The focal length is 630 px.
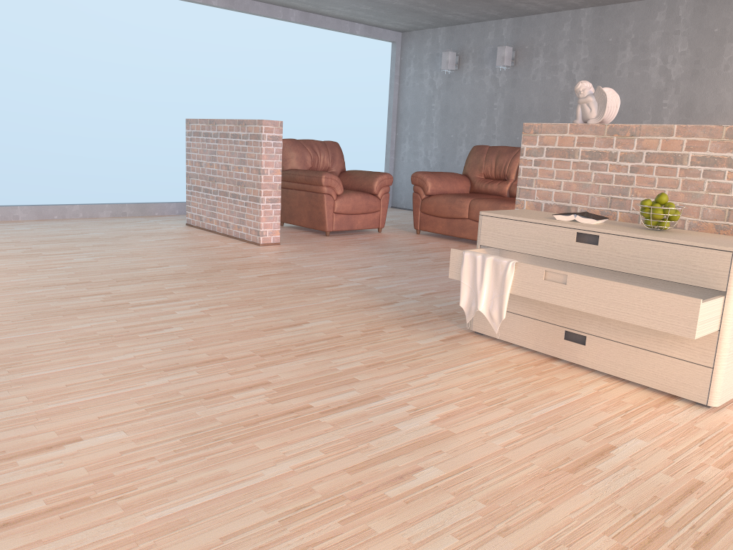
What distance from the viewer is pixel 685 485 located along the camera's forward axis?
1.80 m

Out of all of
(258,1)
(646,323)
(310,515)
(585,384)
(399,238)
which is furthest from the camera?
(258,1)

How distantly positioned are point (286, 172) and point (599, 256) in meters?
4.31

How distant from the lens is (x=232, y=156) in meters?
5.66

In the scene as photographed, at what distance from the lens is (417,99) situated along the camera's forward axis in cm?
885

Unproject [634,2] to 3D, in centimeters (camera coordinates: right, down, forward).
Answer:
(274, -278, 648)

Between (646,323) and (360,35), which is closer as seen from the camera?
(646,323)

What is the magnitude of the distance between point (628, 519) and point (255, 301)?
2.40 meters

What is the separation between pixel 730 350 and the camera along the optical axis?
2.32 meters

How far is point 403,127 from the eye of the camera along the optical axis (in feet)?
29.9

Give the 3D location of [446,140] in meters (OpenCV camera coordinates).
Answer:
(1.07, -1.81, 8.53)

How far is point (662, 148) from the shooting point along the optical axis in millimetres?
2836

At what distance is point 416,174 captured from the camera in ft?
21.7

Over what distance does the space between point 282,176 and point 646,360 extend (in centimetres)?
464

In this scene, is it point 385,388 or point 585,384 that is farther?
point 585,384

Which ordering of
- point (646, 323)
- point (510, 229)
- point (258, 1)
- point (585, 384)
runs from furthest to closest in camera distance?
point (258, 1)
point (510, 229)
point (585, 384)
point (646, 323)

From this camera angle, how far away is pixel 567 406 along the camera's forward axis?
233cm

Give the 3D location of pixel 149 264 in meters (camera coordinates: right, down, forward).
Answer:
(-1.51, -0.07, 4.44)

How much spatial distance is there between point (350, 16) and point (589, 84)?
555 cm

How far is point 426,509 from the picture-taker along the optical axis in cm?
162

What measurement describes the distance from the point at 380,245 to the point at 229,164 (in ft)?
5.07

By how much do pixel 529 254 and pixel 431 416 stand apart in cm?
105
